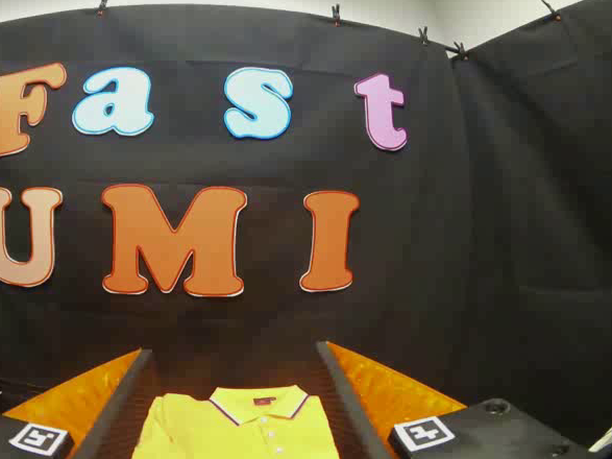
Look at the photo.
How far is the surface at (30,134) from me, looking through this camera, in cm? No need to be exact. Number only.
67

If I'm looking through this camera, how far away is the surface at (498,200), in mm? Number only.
1024

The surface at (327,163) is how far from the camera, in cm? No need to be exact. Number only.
94

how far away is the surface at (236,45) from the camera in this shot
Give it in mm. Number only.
851

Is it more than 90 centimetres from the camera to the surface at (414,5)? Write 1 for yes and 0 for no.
1

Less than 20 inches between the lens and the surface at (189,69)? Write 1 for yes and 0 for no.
0

